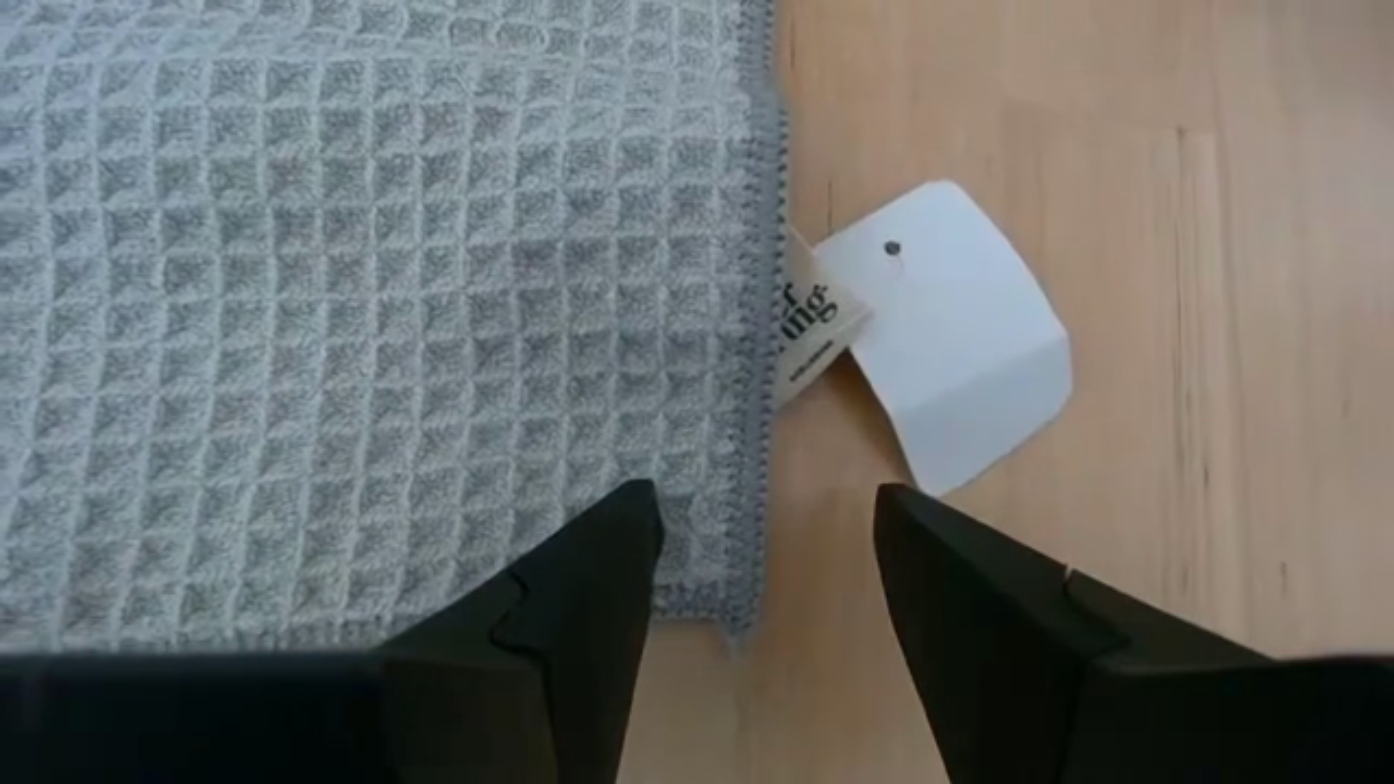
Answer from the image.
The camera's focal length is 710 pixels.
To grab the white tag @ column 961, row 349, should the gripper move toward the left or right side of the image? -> right
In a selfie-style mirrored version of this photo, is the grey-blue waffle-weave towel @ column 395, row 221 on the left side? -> no
